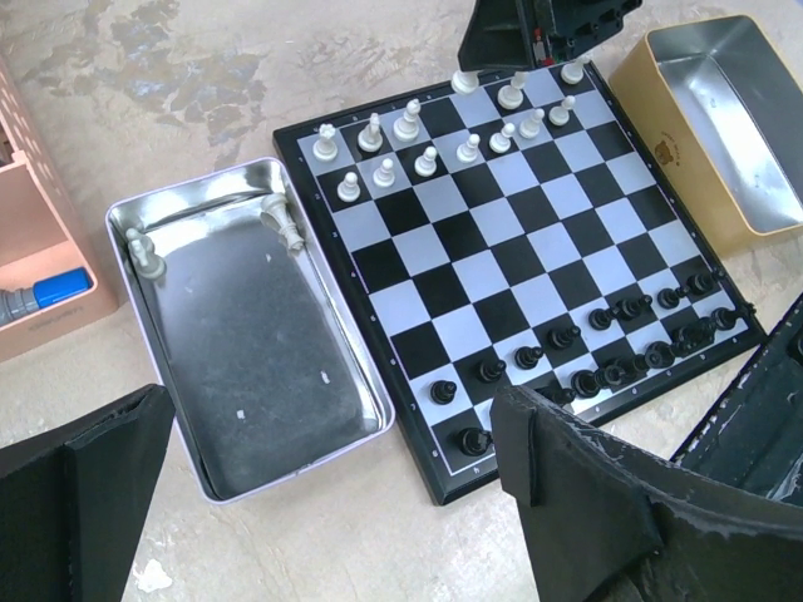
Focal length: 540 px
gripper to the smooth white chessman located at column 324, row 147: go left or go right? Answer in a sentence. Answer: It's left for the smooth white chessman located at column 324, row 147.
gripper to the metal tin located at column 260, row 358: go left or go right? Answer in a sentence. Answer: It's left for the metal tin located at column 260, row 358.
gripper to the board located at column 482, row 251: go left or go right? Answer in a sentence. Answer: It's right for the board located at column 482, row 251.
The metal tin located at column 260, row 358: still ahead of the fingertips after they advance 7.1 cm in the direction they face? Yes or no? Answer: Yes.
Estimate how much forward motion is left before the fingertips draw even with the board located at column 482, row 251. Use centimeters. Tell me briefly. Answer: Approx. 20.7 cm.
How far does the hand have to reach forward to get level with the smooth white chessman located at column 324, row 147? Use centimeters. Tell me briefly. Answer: Looks like 26.2 cm.
